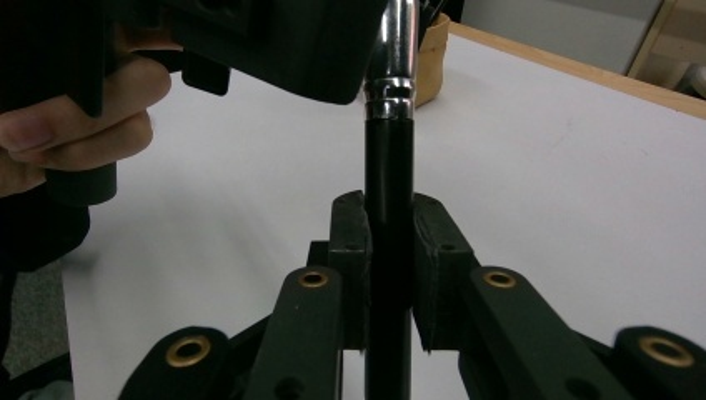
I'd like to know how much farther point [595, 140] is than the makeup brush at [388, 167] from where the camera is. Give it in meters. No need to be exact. 0.23 m
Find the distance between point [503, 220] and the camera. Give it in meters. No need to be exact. 0.24 m
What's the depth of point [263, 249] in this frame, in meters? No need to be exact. 0.23 m
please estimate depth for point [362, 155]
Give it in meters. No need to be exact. 0.30 m
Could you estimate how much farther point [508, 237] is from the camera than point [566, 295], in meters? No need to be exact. 0.03 m
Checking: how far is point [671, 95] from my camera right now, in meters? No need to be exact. 0.40 m
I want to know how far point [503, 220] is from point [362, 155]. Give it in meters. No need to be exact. 0.12 m
